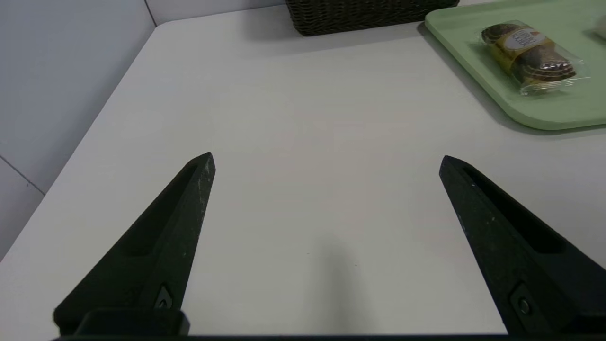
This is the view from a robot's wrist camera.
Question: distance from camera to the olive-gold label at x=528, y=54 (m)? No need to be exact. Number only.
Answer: 0.29

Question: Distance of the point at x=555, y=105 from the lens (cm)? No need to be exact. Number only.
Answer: 28

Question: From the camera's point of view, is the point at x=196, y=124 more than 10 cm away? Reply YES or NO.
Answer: YES

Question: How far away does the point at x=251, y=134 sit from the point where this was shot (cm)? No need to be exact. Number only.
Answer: 30

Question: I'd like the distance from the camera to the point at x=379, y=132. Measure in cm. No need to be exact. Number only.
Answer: 28

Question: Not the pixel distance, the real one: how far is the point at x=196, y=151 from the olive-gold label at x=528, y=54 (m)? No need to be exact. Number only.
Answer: 0.33

